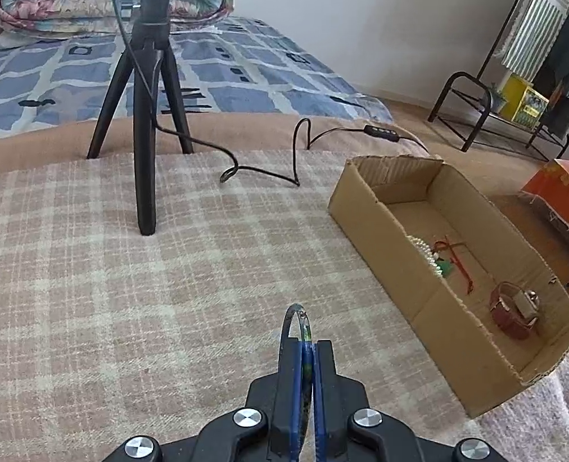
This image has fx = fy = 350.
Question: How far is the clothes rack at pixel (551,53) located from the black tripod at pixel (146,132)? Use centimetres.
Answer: Approx. 237.9 centimetres

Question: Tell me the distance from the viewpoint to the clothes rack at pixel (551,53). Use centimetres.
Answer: Approx. 147.2 centimetres

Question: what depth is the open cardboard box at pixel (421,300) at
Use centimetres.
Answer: Approx. 25.4 centimetres

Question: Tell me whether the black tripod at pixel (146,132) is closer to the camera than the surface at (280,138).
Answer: Yes

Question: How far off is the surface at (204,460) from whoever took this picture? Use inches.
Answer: Approx. 2.3 inches

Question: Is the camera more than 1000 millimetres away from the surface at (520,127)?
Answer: Yes

